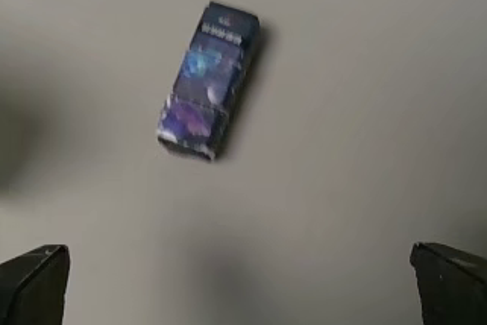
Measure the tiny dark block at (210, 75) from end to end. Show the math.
Physical size ≈ 4.2 cm
Endpoints: (183, 152), (235, 8)
Size in the image = √((235 − 183)² + (152 − 8)²) = 153 px
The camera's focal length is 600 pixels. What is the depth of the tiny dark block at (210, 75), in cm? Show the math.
Distance = focal length × physical size / size in the image = 600 × 4.2 / 153 = 16.5 cm
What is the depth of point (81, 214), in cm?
18.0
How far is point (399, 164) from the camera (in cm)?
16.5
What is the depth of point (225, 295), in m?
0.170
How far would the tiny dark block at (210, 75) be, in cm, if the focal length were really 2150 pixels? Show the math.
Distance = focal length × physical size / size in the image = 2150 × 4.2 / 153 = 59.0 cm
